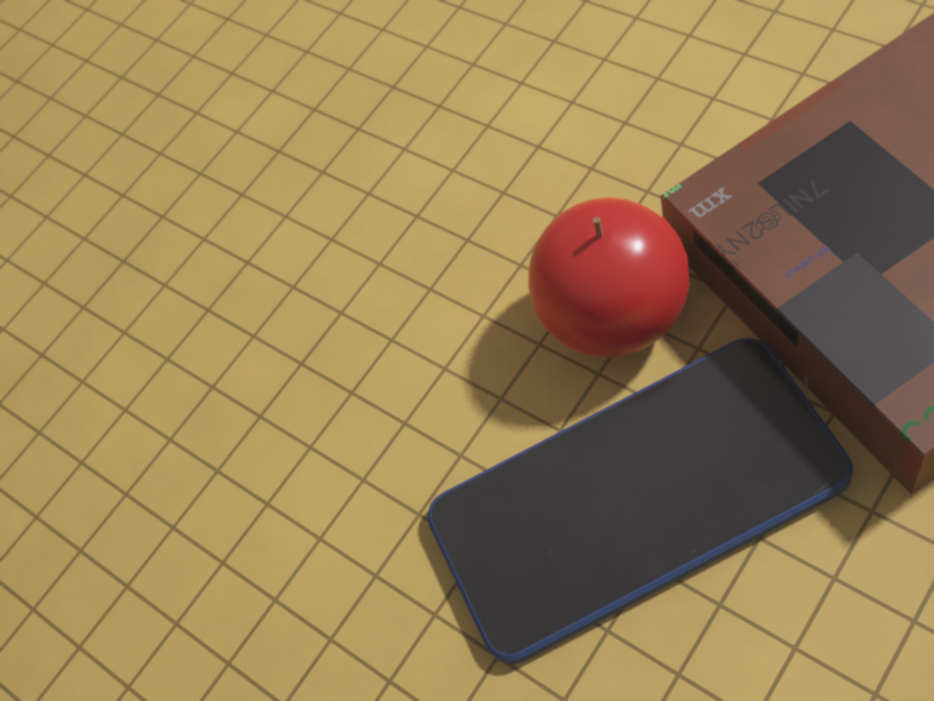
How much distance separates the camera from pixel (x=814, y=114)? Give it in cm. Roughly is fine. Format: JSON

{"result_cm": 45}

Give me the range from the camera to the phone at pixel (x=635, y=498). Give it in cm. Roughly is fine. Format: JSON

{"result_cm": 41}

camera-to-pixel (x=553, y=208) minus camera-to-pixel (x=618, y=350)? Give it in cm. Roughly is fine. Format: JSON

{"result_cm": 7}

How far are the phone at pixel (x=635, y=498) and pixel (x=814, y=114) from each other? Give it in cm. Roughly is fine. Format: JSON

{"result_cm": 17}

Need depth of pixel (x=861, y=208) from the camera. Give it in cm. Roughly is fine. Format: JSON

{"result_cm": 42}

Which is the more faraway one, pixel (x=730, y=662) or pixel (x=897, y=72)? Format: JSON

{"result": "pixel (x=897, y=72)"}

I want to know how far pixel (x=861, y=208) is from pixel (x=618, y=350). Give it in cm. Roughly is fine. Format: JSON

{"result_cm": 11}

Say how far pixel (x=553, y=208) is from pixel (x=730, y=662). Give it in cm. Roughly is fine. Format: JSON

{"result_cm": 21}

